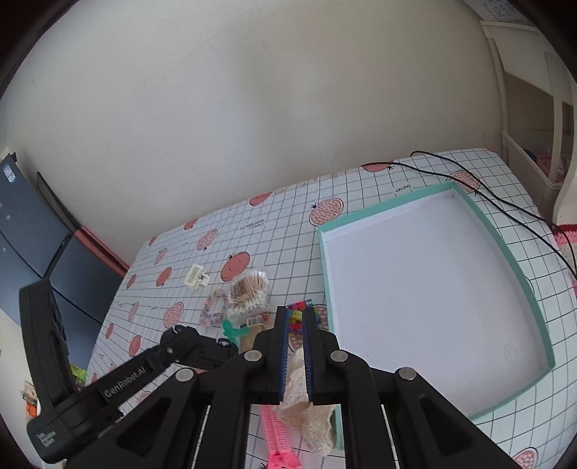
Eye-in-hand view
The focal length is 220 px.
1. Pixel (316, 149) is it farther from camera than pixel (152, 166)?
a: Yes b: No
b: No
2. Let me know the depth of pixel (431, 150).
a: 0.65 m b: 0.40 m
b: 0.40 m
3. Depth estimate for pixel (298, 64), please.
a: 0.22 m b: 0.33 m c: 0.49 m d: 0.72 m
b: 0.33 m
4. Between pixel (316, 149) and pixel (431, 150), what's the distance?
a: 0.28 m b: 0.40 m c: 0.56 m d: 0.79 m
a: 0.28 m
